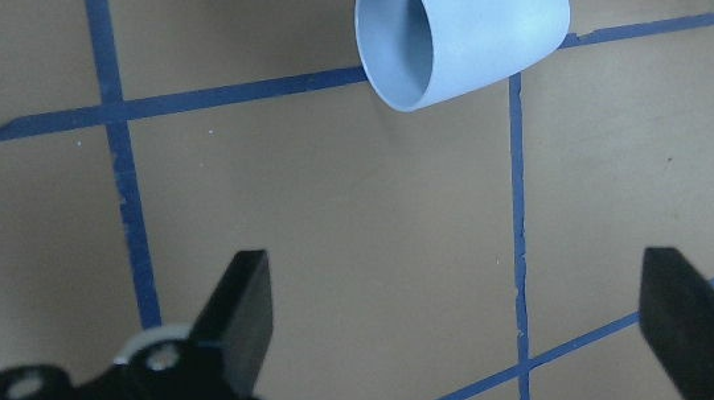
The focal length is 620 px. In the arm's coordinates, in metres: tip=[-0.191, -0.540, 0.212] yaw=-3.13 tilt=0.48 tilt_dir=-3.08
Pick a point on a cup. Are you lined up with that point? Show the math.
Cup: pixel (447, 29)
Spot straight below the gripper: (267, 125)
Gap right in the picture ≈ 0.072 m
Gap up in the picture ≈ 0.052 m
Picture right, in the arm's axes = (cos(yaw), sin(yaw)) = (cos(-3.13), sin(-3.13)) = (-1.000, -0.012)
Picture up, in the arm's axes = (-sin(yaw), cos(yaw)) = (0.012, -1.000)
Move = gap right · picture right + gap up · picture up = 0.072 · (-1.000, -0.012) + 0.052 · (0.012, -1.000) = (-0.071, -0.053) m
Target = tip + move = (-0.191, -0.540) + (-0.071, -0.053) = (-0.262, -0.593) m
Length of the move = √((-0.071)² + (-0.053)²) = 0.089 m
Lined up (within 0.02 m)? 0.089 ≥ 0.02, so no
